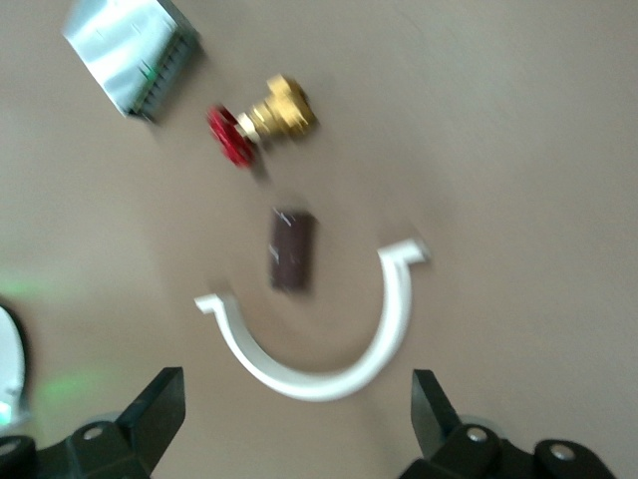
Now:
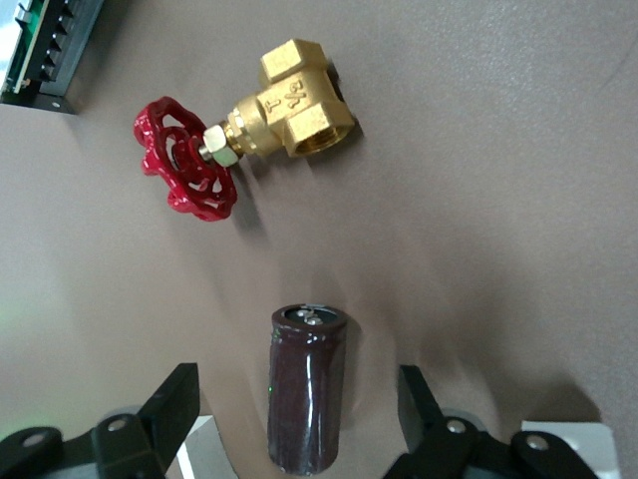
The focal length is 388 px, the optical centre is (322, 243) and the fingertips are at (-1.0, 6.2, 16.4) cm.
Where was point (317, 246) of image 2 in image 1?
[297, 183]
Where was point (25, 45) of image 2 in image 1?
[145, 85]
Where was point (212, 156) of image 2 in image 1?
[246, 133]
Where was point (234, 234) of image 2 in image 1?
[253, 181]
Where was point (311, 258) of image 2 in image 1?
[294, 189]
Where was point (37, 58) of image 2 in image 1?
[146, 92]
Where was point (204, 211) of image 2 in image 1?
[241, 158]
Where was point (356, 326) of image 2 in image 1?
[316, 219]
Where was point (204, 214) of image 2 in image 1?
[240, 160]
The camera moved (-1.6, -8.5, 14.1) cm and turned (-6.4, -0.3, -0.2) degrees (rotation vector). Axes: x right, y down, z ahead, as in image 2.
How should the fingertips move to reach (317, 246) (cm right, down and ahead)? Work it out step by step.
In image 1: (297, 183)
Lens distortion: small
With the camera's turn undone = (297, 183) rotated by (6.4, 0.3, 0.2) degrees = (299, 138)
Parallax in y = 138 − 246 = -108 px
Pixels from centre = 138 − 243 = -105 px
Depth = (focal length × move down − pixels from centre × move ahead) / parallax = (388 × (-8.5) − (-105) × 14.1) / (-108) = (-3298 − (-1480.5)) / (-108) = -1817.5 / (-108) = 16.8 cm
Right of the camera = (x − centre x) × depth / focal length = (317 − 322) × 16.8 / 388 = -0.2 cm
Down from the camera = (y − centre y) × depth / focal length = (246 − 243) × 16.8 / 388 = 0.1 cm
From the fingertips = (right, down, depth) − fingertips = (-0.2, 0.1, 16.8) − (-1.0, 6.2, 16.4) = (0.8, -6.1, 0.4) cm
Between the fingers? no
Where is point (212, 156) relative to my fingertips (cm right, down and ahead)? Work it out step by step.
In image 1: (246, 133)
Lens distortion: small
With the camera's turn undone = (246, 133) rotated by (6.4, 0.3, 0.2) degrees = (246, 84)
Parallax in y = 84 − 156 = -72 px
Pixels from centre = 84 − 243 = -159 px
Depth = (focal length × move down − pixels from centre × move ahead) / parallax = (388 × (-8.5) − (-159) × 14.1) / (-72) = (-3298 − (-2241.9)) / (-72) = -1056.1 / (-72) = 14.7 cm
Right of the camera = (x − centre x) × depth / focal length = (212 − 322) × 14.7 / 388 = -4.2 cm
Down from the camera = (y − centre y) × depth / focal length = (156 − 243) × 14.7 / 388 = -3.3 cm
From the fingertips = (right, down, depth) − fingertips = (-4.2, -3.3, 14.7) − (-1.0, 6.2, 16.4) = (-3.2, -9.5, -1.7) cm
Between the fingers? no
